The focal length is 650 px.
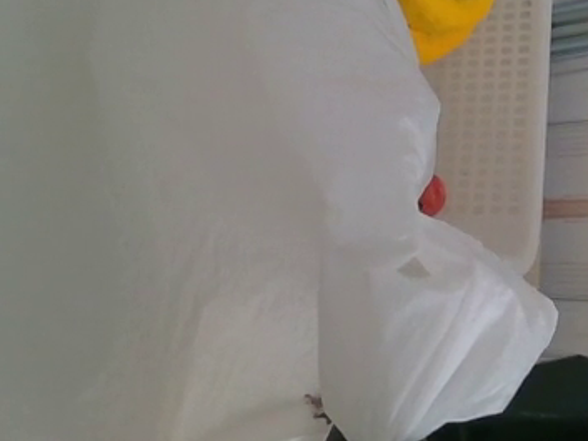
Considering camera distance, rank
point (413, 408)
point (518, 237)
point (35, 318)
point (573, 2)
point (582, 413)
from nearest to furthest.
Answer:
point (413, 408) < point (582, 413) < point (35, 318) < point (518, 237) < point (573, 2)

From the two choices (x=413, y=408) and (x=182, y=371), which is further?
(x=182, y=371)

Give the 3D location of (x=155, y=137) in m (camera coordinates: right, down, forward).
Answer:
(-0.053, -0.033, 0.260)

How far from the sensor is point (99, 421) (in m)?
0.246

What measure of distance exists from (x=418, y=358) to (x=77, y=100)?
209 millimetres

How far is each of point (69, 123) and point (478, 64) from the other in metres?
0.380

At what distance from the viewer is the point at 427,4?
0.438 meters

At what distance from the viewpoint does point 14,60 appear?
0.854 feet

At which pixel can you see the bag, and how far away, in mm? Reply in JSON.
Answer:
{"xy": [87, 145], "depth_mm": 261}

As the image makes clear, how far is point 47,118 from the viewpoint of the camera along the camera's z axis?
26.0 cm

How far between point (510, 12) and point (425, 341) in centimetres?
50.3

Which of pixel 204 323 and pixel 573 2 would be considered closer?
pixel 204 323

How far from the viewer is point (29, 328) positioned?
0.813ft

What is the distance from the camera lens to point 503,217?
50.4 cm

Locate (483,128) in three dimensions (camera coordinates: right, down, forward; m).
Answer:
(0.159, -0.077, 0.528)

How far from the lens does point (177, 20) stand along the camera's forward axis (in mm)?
258

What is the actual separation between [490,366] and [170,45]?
0.646 feet

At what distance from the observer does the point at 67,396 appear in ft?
0.807
